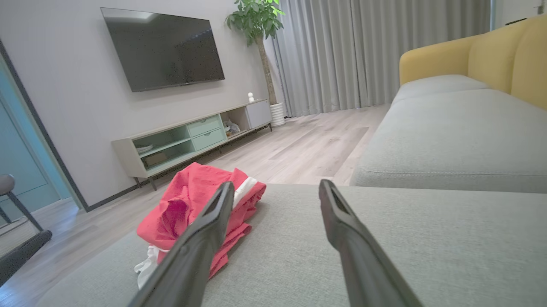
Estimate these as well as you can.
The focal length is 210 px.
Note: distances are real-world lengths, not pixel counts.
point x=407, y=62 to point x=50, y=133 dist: 3.36 meters.
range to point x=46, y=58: 1.47 meters.
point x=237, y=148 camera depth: 2.65 meters.
